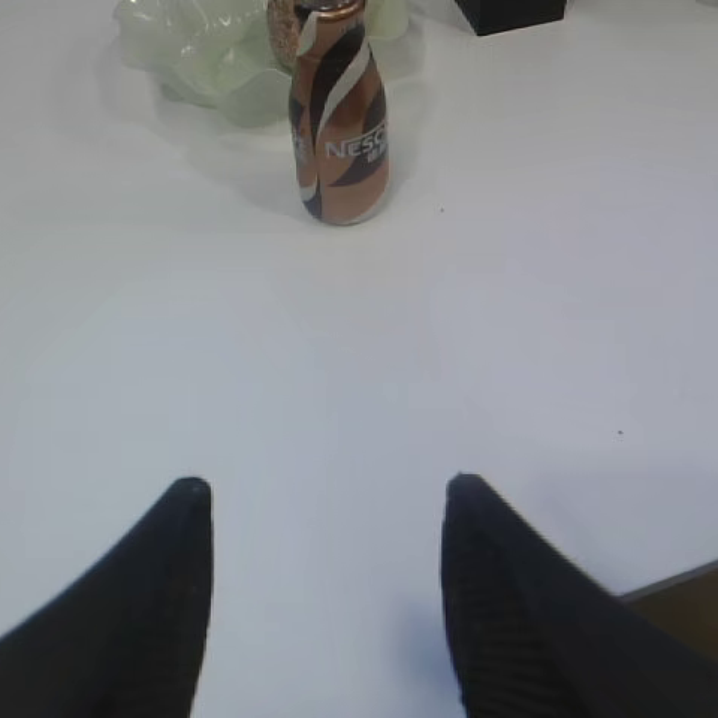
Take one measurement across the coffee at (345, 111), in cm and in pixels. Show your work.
Physical span ≈ 5.5 cm
Endpoints: (289, 114), (386, 109)
Apparent span = sqrt((386 - 289)^2 + (114 - 109)^2) = 97 px
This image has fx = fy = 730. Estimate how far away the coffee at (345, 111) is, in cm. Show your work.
Distance = focal length * physical span / apparent span = 730 * 5.5 / 97 = 41.4 cm
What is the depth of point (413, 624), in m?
0.325
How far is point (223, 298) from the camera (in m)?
0.447
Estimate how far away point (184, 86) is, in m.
0.560
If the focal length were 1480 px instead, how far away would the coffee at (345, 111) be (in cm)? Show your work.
Distance = focal length * physical span / apparent span = 1480 * 5.5 / 97 = 83.9 cm
